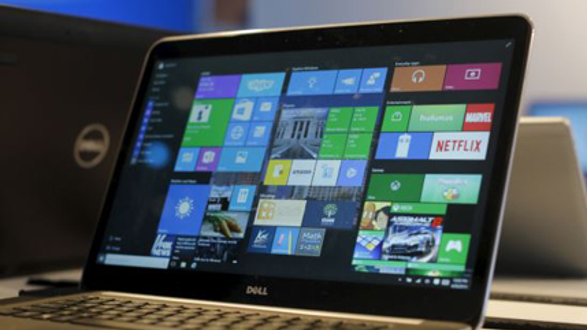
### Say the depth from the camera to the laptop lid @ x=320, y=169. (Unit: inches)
That's 49.9 inches.

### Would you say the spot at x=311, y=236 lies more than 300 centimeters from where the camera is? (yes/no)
no

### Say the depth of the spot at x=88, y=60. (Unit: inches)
About 64.0 inches from the camera.

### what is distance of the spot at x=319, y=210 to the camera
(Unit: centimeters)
Close to 125.0 centimeters.

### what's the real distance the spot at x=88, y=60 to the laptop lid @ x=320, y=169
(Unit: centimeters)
About 46.7 centimeters.

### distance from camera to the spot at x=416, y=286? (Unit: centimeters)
117.3 centimeters, roughly.

